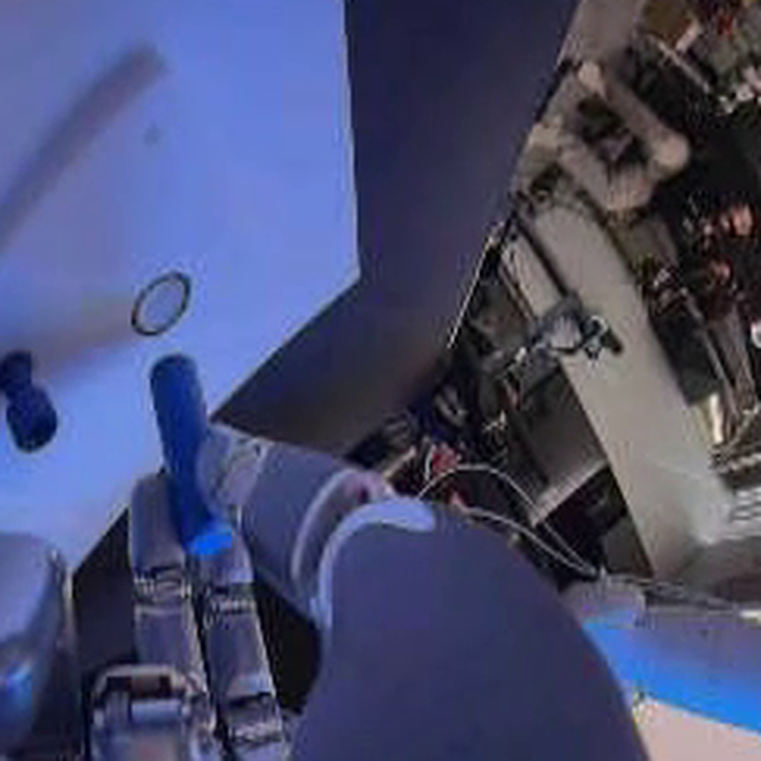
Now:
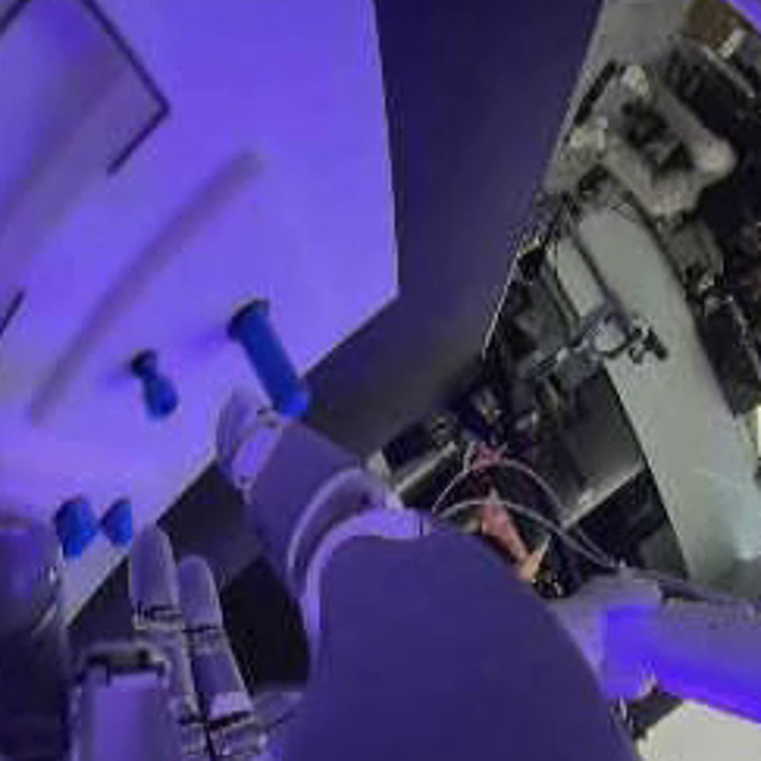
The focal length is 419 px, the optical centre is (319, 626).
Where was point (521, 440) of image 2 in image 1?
[488, 440]
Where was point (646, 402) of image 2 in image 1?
[603, 397]
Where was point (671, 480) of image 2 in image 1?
[630, 473]
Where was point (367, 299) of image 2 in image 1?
[323, 285]
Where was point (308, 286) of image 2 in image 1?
[247, 260]
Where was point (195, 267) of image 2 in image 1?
[75, 227]
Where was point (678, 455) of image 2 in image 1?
[635, 448]
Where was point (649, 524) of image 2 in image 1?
[609, 516]
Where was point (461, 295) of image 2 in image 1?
[430, 284]
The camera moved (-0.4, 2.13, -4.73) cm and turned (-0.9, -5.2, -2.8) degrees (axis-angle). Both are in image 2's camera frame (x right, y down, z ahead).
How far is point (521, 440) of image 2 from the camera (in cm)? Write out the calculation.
Match in image 1: (488, 440)
Lens distortion: too large to triangulate
Depth by eye ≈ 54.0 cm
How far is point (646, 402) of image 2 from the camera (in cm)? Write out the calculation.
Match in image 1: (603, 397)
Lens distortion: too large to triangulate
Depth by eye ≈ 204.7 cm
